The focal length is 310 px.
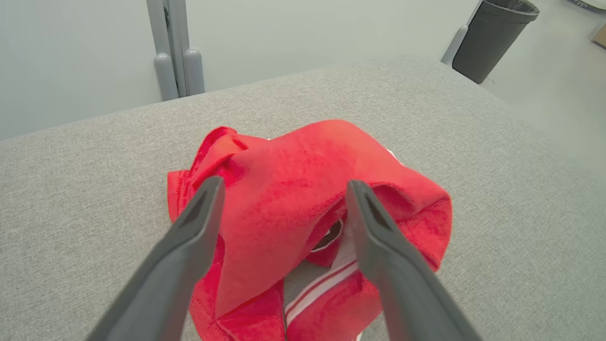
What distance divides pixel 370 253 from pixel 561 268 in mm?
389

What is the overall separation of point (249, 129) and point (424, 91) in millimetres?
315

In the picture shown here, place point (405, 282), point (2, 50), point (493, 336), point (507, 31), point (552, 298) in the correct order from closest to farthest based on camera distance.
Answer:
point (405, 282) → point (493, 336) → point (552, 298) → point (2, 50) → point (507, 31)

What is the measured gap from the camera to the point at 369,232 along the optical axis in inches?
3.22

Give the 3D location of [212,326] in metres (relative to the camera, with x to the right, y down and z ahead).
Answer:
(-0.066, 0.115, 0.217)

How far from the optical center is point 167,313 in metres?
0.06

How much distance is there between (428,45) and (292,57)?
588mm

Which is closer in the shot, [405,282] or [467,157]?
[405,282]

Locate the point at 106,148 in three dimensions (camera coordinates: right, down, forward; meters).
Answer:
(-0.219, -0.024, 0.321)

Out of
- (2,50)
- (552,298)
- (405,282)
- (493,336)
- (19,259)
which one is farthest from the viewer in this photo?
(2,50)

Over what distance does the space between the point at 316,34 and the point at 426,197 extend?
2.753 ft

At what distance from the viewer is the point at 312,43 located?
2.944 ft

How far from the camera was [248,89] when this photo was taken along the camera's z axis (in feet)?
1.51

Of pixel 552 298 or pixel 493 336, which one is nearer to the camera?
pixel 493 336

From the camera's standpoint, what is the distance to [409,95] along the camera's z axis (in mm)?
506

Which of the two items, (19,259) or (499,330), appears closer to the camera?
(19,259)

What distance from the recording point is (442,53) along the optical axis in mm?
1259

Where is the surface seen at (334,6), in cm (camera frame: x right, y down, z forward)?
(8.5, -44.8, 84.7)

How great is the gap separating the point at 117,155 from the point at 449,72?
0.59 meters

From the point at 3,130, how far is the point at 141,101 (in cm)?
29.2

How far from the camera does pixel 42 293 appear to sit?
21.2cm

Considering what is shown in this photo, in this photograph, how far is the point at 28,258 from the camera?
225mm

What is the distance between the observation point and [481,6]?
1195 mm
